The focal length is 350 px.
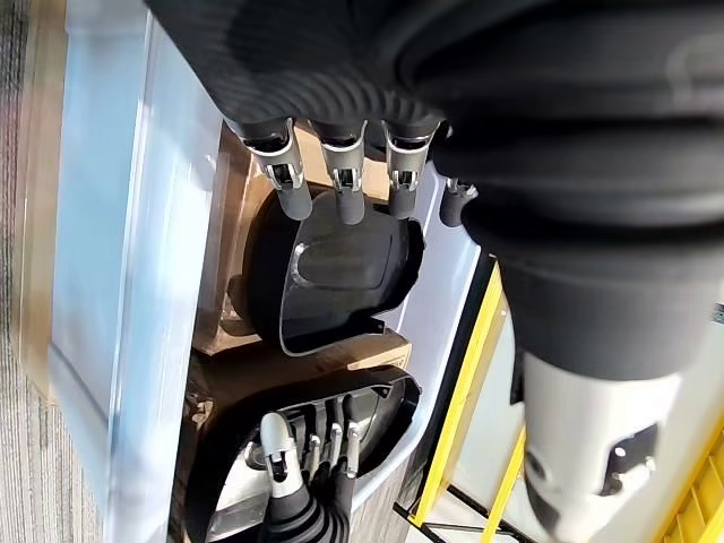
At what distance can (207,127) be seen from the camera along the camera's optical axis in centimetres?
14.7

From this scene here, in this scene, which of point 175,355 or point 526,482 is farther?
point 175,355

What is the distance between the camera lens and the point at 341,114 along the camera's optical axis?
0.280ft

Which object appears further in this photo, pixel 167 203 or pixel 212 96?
pixel 167 203

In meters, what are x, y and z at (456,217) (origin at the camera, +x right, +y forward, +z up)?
(0.039, 0.160, 0.033)

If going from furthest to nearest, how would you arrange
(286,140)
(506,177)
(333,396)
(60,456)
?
(60,456) → (333,396) → (286,140) → (506,177)

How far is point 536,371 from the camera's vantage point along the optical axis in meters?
0.066

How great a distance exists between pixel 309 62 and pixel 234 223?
217 millimetres

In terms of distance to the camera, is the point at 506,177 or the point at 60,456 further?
the point at 60,456

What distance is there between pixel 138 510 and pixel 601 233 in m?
0.232

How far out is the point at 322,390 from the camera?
0.324 metres

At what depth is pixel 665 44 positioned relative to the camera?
0.123 ft

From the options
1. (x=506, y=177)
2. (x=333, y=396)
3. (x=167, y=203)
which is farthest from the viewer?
(x=333, y=396)

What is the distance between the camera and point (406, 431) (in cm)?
46.9

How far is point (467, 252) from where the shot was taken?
49.7 centimetres

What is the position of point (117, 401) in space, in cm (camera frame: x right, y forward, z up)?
(-12.1, 16.7, -5.3)

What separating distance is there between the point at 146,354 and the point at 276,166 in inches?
4.15

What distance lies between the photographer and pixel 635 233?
4.8cm

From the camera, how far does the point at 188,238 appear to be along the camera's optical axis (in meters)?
0.157

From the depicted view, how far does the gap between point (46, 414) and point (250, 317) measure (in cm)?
35.6

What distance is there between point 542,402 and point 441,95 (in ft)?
0.191

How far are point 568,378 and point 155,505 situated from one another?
21.4 cm

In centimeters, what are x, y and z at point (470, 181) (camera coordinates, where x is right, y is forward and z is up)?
(1.8, 6.4, 2.0)
